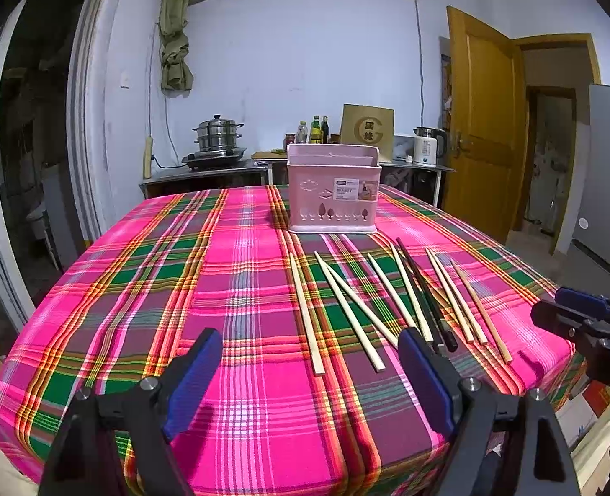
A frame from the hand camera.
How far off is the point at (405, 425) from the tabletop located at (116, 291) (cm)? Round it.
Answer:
About 33 cm.
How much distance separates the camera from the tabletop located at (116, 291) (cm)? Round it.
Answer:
About 25 cm.
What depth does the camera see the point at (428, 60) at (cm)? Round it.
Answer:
About 140 cm.
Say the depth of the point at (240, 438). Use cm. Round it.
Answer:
About 12 cm.
